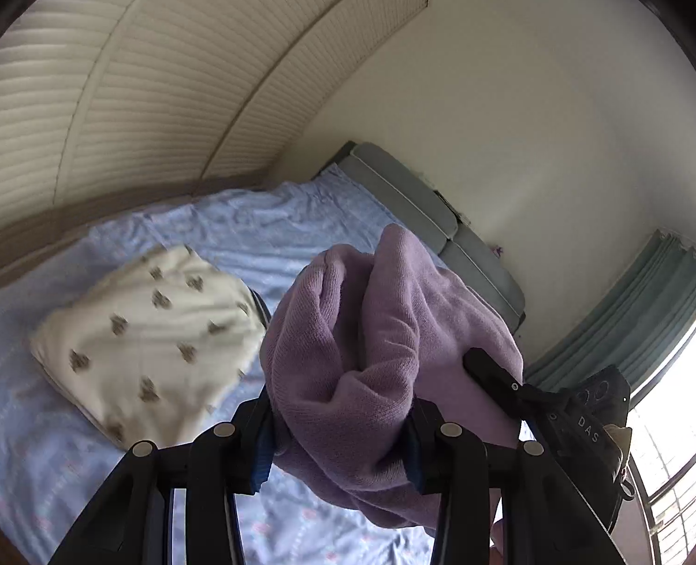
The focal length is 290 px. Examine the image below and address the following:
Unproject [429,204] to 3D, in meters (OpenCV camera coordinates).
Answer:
(0.565, -0.546, 1.874)

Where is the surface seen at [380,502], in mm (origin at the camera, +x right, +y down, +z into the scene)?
(13, 77, 79)

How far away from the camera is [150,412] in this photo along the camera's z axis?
17.1 cm

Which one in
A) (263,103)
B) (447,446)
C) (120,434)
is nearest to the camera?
(447,446)

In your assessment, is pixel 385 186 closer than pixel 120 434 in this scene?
No

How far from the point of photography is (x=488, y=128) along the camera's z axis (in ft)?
5.921

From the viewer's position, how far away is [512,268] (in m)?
2.114

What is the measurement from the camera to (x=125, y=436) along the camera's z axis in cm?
14.9

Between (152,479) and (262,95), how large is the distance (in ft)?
5.339

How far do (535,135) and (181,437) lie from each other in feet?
8.692

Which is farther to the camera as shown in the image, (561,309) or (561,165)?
(561,309)

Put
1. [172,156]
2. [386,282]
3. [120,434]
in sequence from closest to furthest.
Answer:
[386,282] < [120,434] < [172,156]

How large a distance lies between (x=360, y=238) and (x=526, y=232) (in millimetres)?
1637

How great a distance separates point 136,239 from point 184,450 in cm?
46.0

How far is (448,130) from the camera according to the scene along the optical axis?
1.871m

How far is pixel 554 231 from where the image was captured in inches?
76.33

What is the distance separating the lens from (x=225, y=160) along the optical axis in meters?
1.470

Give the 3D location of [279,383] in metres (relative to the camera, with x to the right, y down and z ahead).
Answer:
(-0.023, 0.033, 0.089)

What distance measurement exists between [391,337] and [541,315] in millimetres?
2714

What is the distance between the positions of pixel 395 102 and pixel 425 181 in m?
0.667

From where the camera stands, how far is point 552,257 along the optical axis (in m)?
2.007

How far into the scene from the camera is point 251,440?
0.068 m
